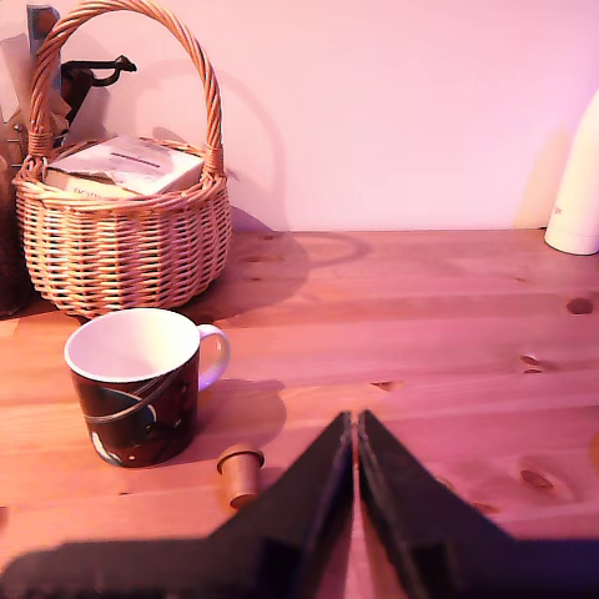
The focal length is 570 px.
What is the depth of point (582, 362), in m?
0.506
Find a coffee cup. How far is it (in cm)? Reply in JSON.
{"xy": [137, 384], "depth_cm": 32.9}
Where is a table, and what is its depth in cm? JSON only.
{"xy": [452, 323], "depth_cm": 54.5}
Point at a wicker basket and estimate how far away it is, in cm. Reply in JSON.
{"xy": [125, 236], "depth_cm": 44.4}
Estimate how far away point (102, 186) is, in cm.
45.3
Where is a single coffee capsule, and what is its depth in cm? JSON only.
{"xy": [240, 474], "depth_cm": 35.6}
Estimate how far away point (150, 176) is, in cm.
48.6
